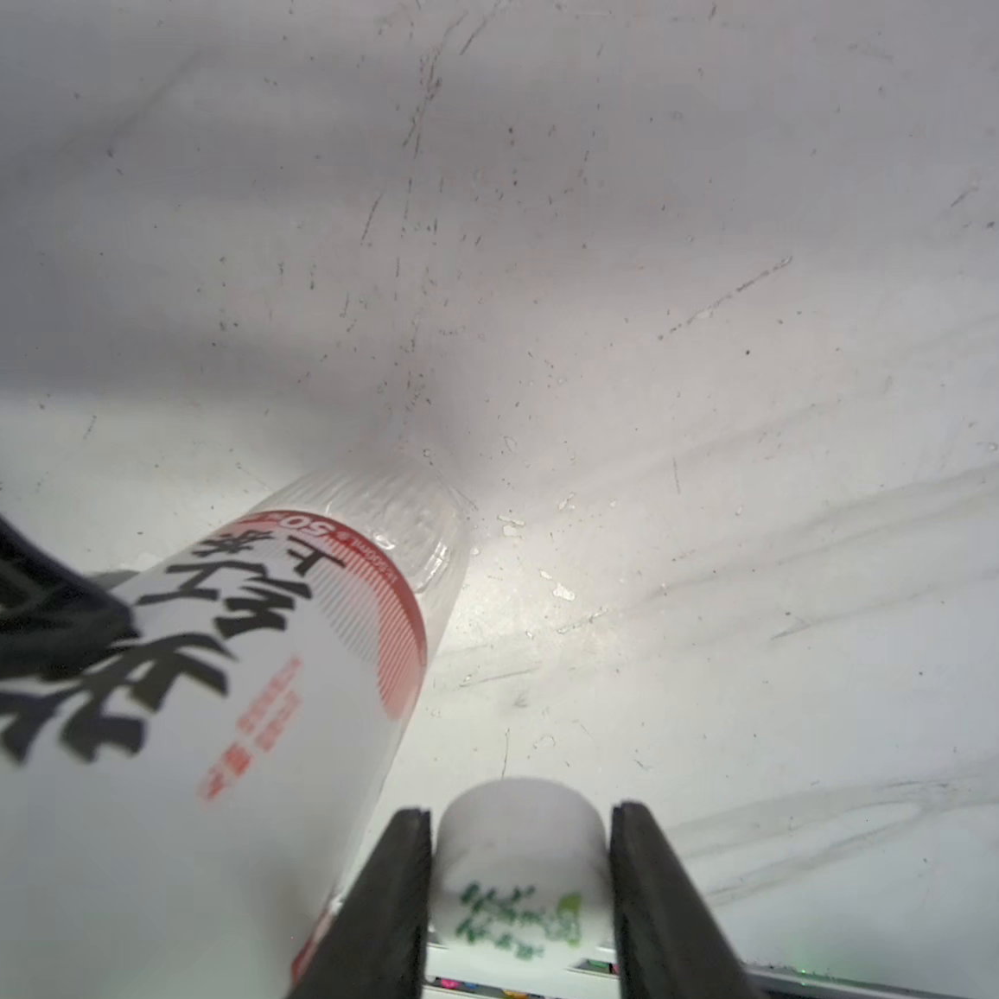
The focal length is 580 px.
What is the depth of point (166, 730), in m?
0.083
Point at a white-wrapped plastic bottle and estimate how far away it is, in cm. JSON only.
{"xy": [90, 844], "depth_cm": 7.4}
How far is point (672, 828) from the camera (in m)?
0.291
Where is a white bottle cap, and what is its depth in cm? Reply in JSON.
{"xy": [522, 880], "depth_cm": 8.4}
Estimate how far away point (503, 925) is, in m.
0.084
